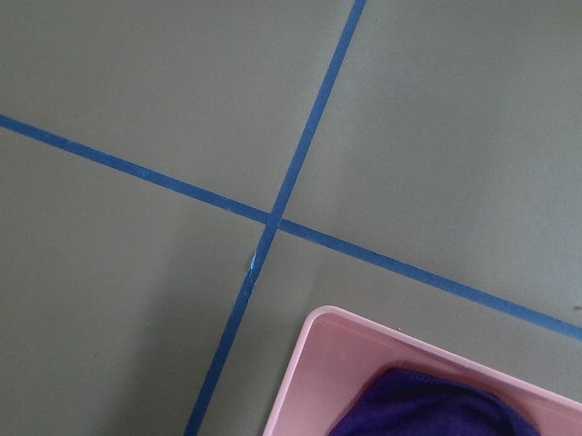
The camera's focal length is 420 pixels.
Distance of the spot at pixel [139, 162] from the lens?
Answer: The range from the camera to the spot at pixel [139, 162] is 14in.
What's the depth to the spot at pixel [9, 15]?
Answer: The photo places the spot at pixel [9, 15] at a depth of 15in.
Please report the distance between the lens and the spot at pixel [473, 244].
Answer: Seen from the camera, the spot at pixel [473, 244] lies at a depth of 14in.
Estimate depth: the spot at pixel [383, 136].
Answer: The camera is separated from the spot at pixel [383, 136] by 15in.
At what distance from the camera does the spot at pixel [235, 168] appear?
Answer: The distance between the lens and the spot at pixel [235, 168] is 14in.
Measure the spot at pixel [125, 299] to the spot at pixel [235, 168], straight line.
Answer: distance from the spot at pixel [125, 299] to the spot at pixel [235, 168] is roughly 6in
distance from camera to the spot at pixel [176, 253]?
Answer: By my estimate, the spot at pixel [176, 253] is 14in from the camera.
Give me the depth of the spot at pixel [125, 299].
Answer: The camera is separated from the spot at pixel [125, 299] by 13in.
